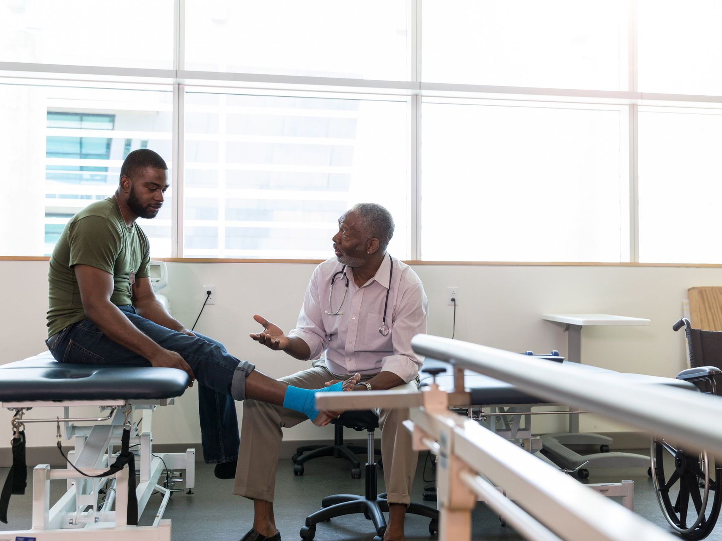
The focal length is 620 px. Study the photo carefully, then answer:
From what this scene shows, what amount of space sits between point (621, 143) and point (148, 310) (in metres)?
2.98

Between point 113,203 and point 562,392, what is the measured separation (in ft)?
6.50

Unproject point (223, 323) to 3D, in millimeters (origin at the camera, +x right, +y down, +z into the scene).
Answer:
(-730, 283, 3335)

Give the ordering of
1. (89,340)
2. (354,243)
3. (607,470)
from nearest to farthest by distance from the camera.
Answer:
(89,340), (354,243), (607,470)

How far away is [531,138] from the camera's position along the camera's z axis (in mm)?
3830

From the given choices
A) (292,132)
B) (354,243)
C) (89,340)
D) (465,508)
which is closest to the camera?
(465,508)

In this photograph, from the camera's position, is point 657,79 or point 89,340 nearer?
point 89,340

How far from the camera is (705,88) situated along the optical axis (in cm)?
389

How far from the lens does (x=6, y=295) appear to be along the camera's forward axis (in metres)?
3.20

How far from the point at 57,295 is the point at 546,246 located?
276cm

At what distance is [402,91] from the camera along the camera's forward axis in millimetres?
3642

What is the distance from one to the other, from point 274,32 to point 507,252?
6.24 ft

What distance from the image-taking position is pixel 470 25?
3775mm

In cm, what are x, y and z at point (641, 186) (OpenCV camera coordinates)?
(174, -52, 383)

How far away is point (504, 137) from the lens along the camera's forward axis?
3814mm

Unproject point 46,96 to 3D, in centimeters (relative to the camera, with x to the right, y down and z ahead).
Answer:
(-173, -96, 347)

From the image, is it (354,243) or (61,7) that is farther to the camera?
(61,7)

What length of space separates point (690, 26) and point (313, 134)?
8.15ft

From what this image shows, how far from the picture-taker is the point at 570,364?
8.49 feet

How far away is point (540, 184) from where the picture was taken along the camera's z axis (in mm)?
3826

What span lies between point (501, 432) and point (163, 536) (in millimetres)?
1211

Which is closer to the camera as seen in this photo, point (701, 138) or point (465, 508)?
point (465, 508)

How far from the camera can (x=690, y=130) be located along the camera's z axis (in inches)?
153
